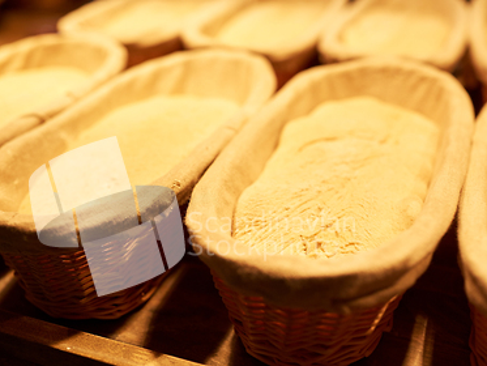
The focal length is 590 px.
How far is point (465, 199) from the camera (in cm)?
39.0
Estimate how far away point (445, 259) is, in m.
0.494
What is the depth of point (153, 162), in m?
0.496
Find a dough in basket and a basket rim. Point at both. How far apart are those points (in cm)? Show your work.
Dough in basket: pixel (157, 132), depth ≈ 53.9 cm
Basket rim: pixel (174, 178), depth ≈ 42.4 cm
Difference in the image plane ≈ 5.2 cm
Depth difference = 53.9 − 42.4 = 11.5 cm
Distance = √(difference in the image plane² + depth difference²) = √(5.2² + 11.5²) = 12.6 cm
